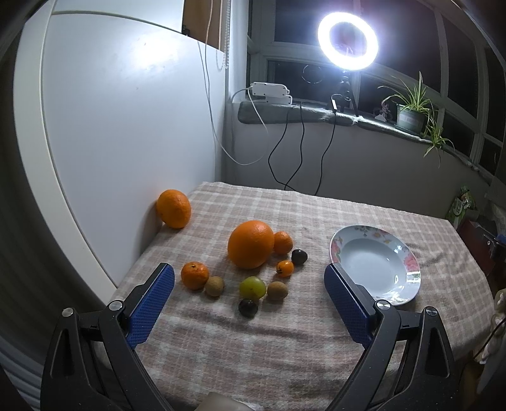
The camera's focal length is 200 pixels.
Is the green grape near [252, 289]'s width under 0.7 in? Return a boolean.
False
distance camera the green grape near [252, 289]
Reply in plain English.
Close to 9.0 in.
